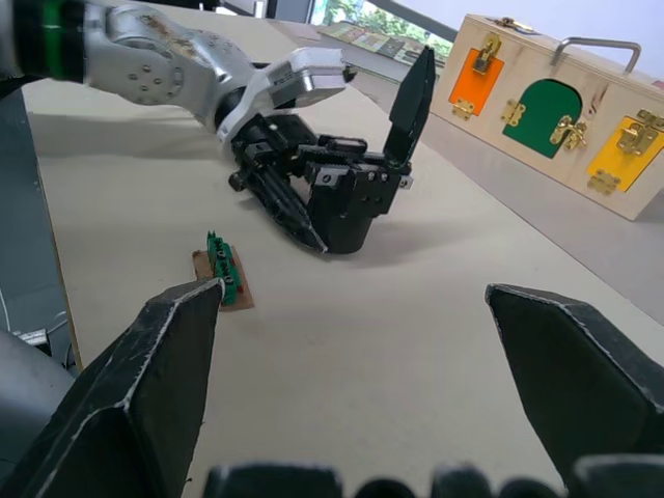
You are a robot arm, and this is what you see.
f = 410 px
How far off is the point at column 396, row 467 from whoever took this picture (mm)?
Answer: approximately 185 mm
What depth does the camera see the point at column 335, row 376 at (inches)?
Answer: approximately 8.4 in
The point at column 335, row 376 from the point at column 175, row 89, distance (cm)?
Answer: approximately 23.6 cm
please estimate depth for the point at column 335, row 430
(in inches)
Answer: approximately 7.5 in
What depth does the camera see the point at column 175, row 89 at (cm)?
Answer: approximately 29.9 cm
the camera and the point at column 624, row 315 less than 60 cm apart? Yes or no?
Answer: yes
